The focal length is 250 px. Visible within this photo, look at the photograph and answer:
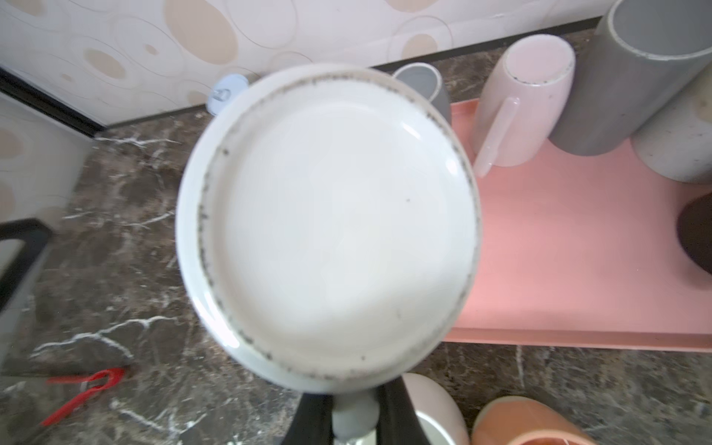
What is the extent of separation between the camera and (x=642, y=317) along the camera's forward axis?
0.729ft

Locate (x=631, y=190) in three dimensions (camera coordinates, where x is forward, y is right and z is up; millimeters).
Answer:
(253, 281, 28)

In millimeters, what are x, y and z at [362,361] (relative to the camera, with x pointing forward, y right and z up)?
(60, 2, -32)

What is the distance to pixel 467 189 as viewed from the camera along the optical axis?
0.073 m

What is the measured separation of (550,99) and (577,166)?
0.107 meters

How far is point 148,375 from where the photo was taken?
34.7 centimetres

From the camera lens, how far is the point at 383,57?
41.8 centimetres

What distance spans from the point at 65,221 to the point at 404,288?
75.2cm

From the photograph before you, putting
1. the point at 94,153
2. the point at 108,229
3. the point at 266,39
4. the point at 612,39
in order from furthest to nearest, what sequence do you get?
1. the point at 94,153
2. the point at 108,229
3. the point at 266,39
4. the point at 612,39

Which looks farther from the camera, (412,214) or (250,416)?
(250,416)

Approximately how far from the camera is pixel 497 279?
0.263m

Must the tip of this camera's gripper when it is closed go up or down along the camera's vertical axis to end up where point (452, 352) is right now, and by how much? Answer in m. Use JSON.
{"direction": "down", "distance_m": 0.078}

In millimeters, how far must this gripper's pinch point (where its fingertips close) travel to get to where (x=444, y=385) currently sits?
209

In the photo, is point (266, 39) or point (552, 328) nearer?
point (552, 328)

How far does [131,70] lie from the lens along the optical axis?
18.46 inches

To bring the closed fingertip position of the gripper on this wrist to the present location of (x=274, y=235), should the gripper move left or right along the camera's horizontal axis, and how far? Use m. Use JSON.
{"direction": "left", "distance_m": 0.019}

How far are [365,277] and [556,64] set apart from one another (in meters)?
0.254

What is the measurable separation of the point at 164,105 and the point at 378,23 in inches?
19.05

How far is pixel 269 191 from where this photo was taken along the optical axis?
0.063 meters

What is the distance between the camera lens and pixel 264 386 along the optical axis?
29.8 cm

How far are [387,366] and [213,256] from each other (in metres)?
0.047

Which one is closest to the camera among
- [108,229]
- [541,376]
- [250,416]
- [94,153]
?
[541,376]

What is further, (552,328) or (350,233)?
(552,328)

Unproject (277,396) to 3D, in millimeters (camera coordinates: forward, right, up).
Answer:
(291, -92, -194)

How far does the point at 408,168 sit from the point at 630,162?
1.095 feet

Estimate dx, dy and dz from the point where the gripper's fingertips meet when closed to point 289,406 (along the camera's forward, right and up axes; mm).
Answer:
(190, -75, -150)

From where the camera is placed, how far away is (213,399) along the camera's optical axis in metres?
0.311
